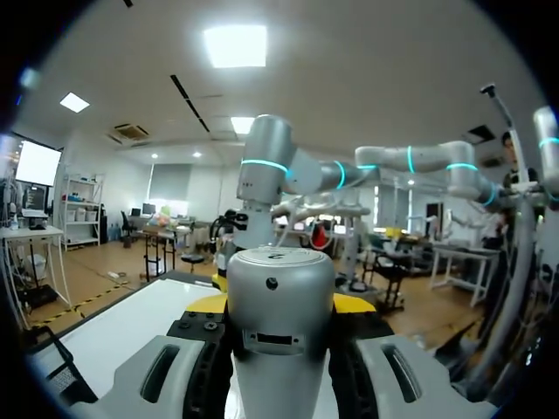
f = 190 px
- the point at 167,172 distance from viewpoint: 4.37 metres.
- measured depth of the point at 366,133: 2.87 metres.
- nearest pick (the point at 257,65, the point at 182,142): The point at 257,65.
